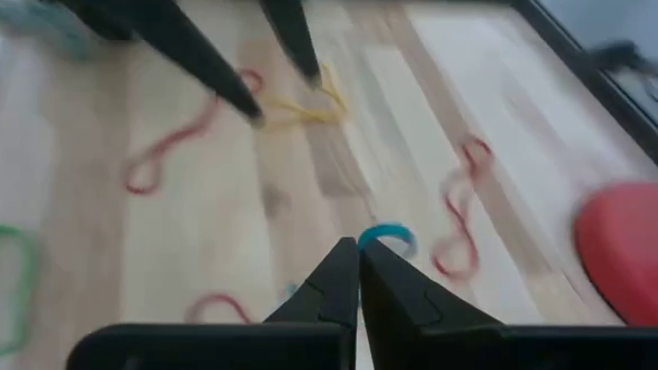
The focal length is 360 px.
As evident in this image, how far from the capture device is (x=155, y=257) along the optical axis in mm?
217

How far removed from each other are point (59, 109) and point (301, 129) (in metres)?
0.182

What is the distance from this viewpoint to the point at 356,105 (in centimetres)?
33.4

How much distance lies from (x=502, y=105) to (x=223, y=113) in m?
0.282

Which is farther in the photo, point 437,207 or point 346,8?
point 346,8

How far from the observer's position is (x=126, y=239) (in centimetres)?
21.9

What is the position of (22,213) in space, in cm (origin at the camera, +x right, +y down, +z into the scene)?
(-18.6, 1.8, 21.5)

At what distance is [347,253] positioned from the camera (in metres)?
0.092

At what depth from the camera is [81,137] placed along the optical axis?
0.835 ft

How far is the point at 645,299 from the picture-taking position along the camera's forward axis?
245mm

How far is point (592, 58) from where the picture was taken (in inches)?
17.27

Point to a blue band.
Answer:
(387, 230)

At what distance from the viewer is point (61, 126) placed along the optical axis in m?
0.257

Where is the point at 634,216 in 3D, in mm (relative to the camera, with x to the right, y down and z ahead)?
(239, 24, 283)

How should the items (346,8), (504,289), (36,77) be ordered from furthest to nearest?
(346,8) → (36,77) → (504,289)

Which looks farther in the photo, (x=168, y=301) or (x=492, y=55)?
(x=492, y=55)

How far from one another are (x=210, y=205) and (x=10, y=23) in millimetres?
251

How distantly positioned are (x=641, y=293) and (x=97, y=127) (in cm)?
40.2
